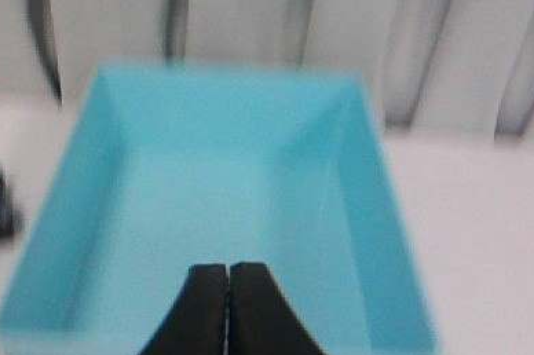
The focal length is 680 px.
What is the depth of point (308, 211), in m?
0.597
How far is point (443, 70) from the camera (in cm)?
65.3
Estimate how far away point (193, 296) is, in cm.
9.9
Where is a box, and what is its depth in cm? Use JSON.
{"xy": [191, 165], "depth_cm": 63.9}
